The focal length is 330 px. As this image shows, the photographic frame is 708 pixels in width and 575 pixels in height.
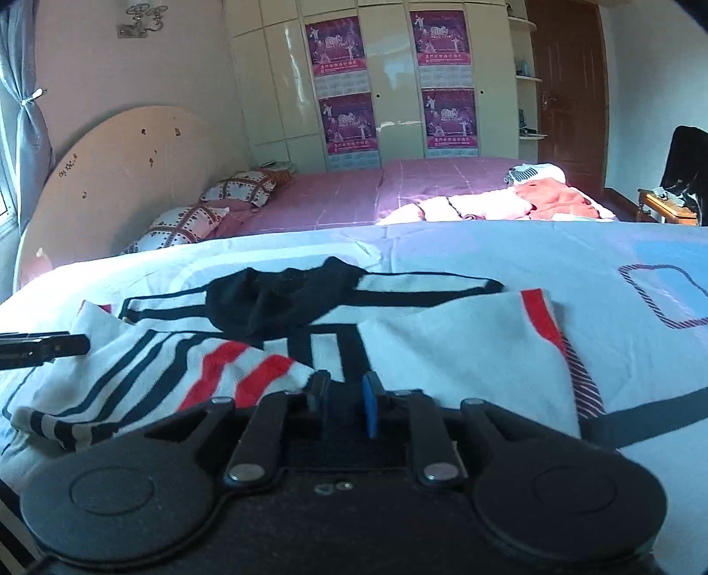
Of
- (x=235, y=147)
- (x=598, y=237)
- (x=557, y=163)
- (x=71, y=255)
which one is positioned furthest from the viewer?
(x=557, y=163)

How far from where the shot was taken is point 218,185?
63.51 inches

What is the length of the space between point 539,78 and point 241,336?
3054 millimetres

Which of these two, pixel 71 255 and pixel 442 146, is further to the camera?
pixel 442 146

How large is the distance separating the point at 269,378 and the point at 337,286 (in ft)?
0.380

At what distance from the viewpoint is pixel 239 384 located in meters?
0.202

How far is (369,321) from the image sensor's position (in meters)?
0.246

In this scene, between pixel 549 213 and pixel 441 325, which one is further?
pixel 549 213

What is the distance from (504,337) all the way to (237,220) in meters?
1.326

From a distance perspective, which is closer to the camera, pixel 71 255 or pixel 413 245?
pixel 413 245

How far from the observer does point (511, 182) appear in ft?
4.018

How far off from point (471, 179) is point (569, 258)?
1246 mm

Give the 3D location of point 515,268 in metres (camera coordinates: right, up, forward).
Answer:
(0.159, 0.032, 0.279)

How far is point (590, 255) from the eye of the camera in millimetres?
280

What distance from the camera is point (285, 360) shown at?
0.221m

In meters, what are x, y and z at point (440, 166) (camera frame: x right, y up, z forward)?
(0.496, 0.719, 1.592)

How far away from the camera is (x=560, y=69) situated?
6.289 feet

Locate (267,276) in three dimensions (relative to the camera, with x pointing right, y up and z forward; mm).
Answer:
(-80, 26, 327)

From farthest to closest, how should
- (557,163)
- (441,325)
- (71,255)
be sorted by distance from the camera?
(557,163) → (71,255) → (441,325)

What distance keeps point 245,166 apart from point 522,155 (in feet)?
7.521

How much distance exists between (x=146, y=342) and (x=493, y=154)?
8.555 ft

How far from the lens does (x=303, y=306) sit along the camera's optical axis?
0.280 meters

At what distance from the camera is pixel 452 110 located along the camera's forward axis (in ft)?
6.640
